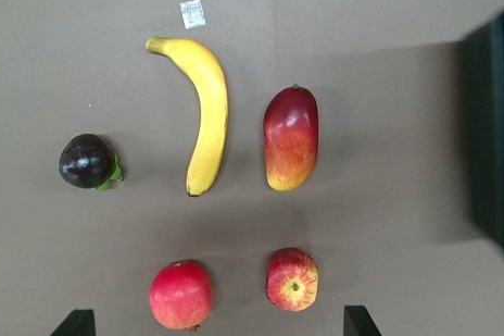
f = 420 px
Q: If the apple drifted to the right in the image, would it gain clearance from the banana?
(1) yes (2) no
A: 1
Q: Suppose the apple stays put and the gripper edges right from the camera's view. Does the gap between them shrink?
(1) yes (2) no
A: 1
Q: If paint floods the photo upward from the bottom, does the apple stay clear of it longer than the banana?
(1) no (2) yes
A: 1
